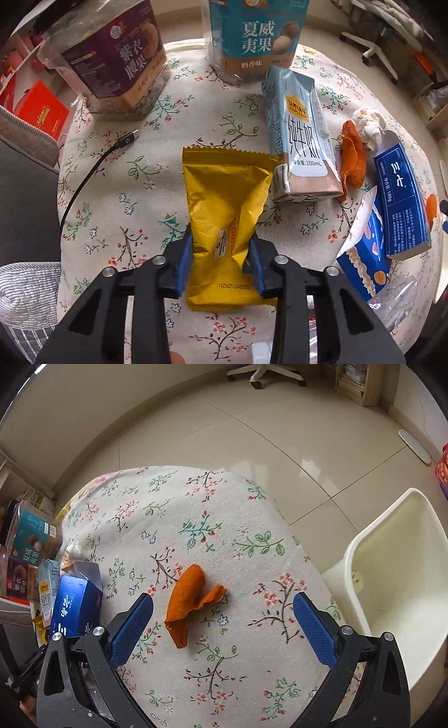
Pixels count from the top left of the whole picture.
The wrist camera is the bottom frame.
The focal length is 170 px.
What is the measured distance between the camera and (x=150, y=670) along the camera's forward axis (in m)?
0.130

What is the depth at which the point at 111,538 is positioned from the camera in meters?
0.188

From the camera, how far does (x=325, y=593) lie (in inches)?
4.78

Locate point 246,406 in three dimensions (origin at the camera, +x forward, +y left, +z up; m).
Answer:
(0.642, -0.107, 0.699)

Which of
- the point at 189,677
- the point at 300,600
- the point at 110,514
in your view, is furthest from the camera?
the point at 110,514

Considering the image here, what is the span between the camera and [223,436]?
586 millimetres

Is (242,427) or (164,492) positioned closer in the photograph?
(164,492)

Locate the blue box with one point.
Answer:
(76, 608)

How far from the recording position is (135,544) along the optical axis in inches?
6.99

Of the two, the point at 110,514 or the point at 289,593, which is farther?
the point at 110,514

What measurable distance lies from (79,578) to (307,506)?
503mm

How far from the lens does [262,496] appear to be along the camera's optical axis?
0.173m

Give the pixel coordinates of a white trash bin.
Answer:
[398, 577]

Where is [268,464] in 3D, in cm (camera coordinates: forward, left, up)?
(49.5, -14.0, 26.5)

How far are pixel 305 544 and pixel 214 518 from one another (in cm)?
31.7

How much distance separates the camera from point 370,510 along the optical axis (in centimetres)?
37.1

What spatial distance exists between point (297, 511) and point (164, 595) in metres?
0.399

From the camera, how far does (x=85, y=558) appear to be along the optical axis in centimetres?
19.0

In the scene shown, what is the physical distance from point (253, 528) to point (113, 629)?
0.130 metres
